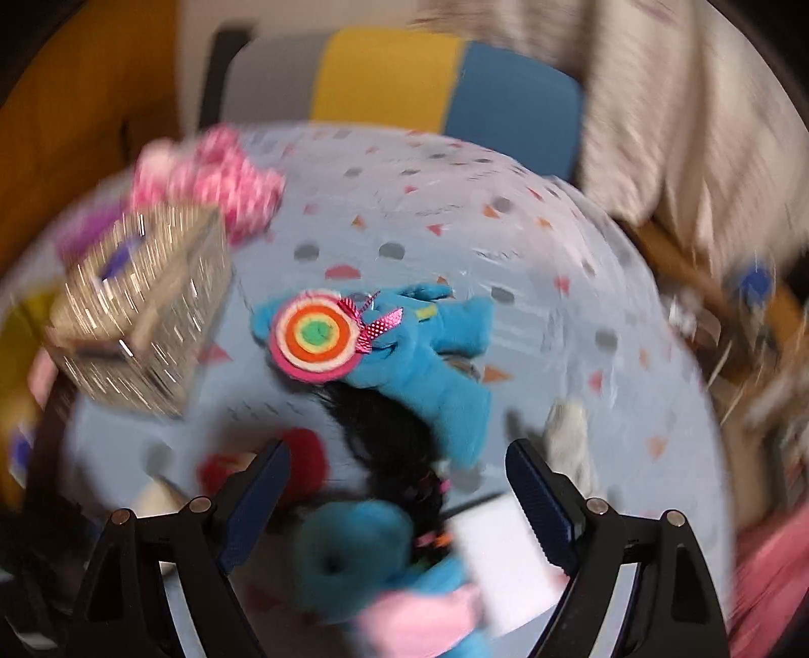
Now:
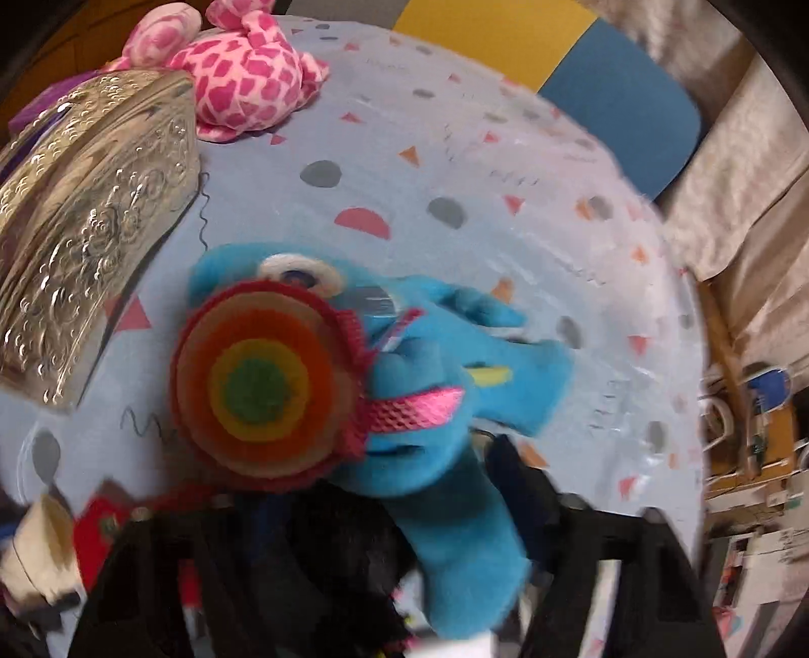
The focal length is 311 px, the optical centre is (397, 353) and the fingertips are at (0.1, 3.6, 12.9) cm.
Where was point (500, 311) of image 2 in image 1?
[432, 286]
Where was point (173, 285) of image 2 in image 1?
[239, 333]
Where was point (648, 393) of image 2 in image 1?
[587, 314]
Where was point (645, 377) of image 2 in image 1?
[578, 304]
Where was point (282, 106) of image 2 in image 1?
[267, 215]
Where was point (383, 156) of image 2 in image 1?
[341, 228]
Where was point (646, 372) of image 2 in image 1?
[577, 300]
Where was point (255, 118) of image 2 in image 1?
[253, 228]
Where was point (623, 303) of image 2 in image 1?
[543, 263]
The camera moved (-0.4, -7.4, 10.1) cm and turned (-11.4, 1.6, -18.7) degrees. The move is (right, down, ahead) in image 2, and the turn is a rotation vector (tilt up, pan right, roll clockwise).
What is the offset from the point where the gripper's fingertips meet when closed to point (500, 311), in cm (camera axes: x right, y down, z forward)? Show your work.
In image 1: (432, 286)
Lens distortion: small
Without the rotation = (432, 286) rotated by (11.4, -1.6, 18.7) degrees = (456, 234)
Disparity in y = 234 − 311 = -77 px
Pixels from centre = 234 − 353 = -119 px
Depth = (focal length × move down − pixels from centre × move ahead) ÷ disparity = (311 × (-7.4) − (-119) × 10.1) ÷ (-77) = (-2301.4 − (-1201.9)) ÷ (-77) = -1099.5 ÷ (-77) = 14.3 cm
Right of the camera ≈ 4.9 cm
Down from the camera ≈ -2.0 cm
From the fingertips = (right, down, depth) − fingertips = (4.9, -2.0, 14.3) − (0.1, 3.6, 12.9) = (4.8, -5.6, 1.4) cm
If I closed now, would that point be between the fingertips? no
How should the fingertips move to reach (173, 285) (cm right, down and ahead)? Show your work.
In image 1: (239, 333)
Lens distortion: too large to triangulate
Depth by eye ≈ 14.1 cm
Right of the camera ≈ -12.8 cm
Down from the camera ≈ -3.9 cm
From the fingertips = (right, down, depth) − fingertips = (-12.8, -3.9, 14.1) − (0.1, 3.6, 12.9) = (-12.9, -7.5, 1.2) cm
If I closed now, would that point be between the fingertips? no
